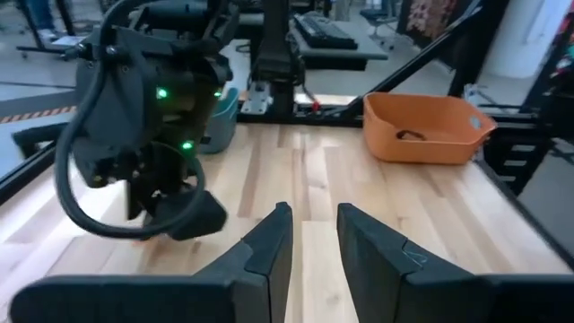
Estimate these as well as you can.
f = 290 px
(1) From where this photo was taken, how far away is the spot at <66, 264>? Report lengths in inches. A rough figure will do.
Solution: 12 inches
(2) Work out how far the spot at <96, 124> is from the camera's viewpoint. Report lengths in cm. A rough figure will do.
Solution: 21 centimeters
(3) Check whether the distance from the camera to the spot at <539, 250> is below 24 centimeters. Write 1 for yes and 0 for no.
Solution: 0
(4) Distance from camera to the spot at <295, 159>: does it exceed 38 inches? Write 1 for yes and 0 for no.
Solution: 0
